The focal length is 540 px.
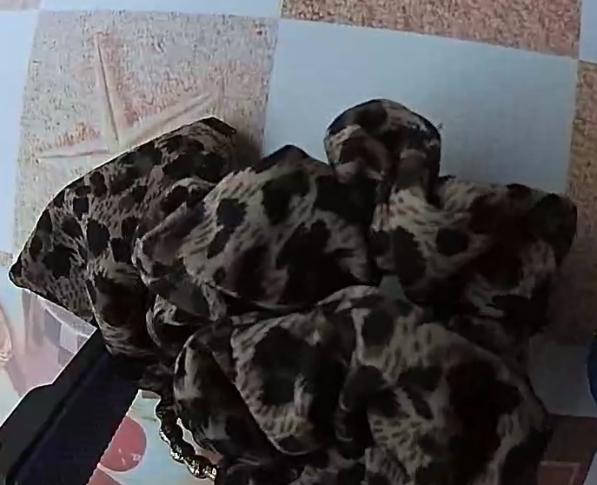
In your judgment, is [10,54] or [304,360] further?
[10,54]

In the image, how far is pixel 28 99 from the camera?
0.15 meters

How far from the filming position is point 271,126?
0.14m

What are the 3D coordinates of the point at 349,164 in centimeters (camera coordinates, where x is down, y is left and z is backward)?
(-1.4, -0.9, -9.5)

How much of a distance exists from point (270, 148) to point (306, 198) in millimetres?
48

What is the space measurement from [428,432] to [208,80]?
0.337 ft

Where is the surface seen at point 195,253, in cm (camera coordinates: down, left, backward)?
(0.2, 1.8, -9.3)

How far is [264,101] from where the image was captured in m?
0.14

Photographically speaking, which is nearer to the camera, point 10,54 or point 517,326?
point 517,326

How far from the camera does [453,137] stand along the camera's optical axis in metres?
0.13

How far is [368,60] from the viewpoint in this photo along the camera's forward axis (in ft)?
0.42

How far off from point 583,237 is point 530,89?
0.136 ft

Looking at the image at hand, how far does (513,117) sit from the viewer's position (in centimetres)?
12.5

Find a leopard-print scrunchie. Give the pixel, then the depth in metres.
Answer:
(324, 333), 0.087 metres

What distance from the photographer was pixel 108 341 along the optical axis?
4.32 inches

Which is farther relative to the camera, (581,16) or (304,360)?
(581,16)

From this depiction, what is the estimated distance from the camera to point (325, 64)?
131 mm

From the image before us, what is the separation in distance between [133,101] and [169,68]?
0.046 feet
